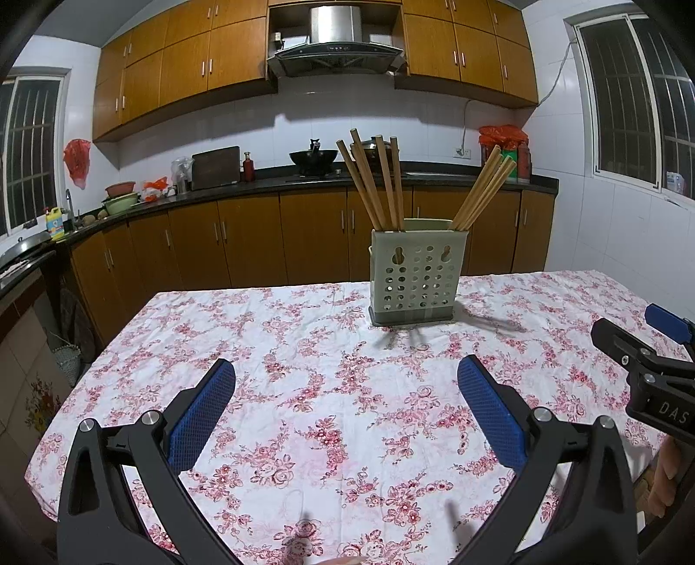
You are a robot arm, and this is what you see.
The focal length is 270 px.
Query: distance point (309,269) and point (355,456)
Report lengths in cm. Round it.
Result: 145
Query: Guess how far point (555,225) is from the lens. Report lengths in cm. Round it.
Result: 154
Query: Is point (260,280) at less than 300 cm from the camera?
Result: Yes.
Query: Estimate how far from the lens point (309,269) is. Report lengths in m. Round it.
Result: 1.62
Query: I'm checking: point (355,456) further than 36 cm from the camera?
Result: No.
